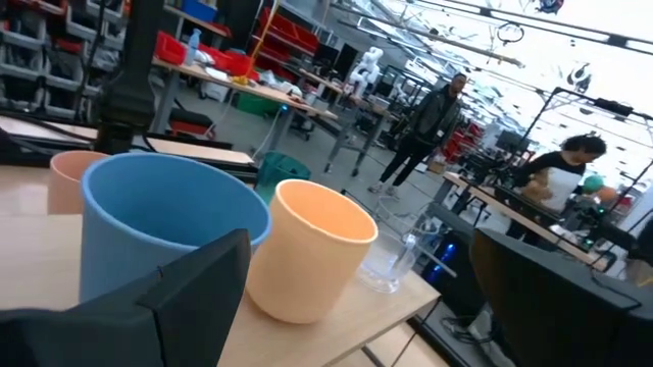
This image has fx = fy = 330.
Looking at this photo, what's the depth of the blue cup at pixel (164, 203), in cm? 18.0 centimeters.
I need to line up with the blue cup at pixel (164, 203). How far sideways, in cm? 10.0 centimeters left.
